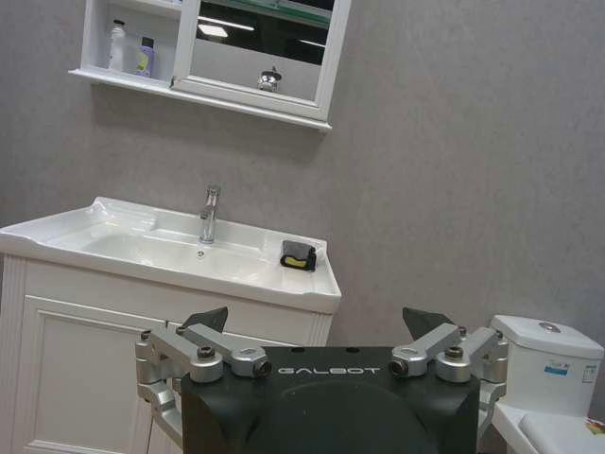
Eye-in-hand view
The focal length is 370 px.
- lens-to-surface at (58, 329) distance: 84.3 centimetres.
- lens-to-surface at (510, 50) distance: 112.7 centimetres.
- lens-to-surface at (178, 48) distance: 103.6 centimetres.
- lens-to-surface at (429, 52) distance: 113.0 centimetres.
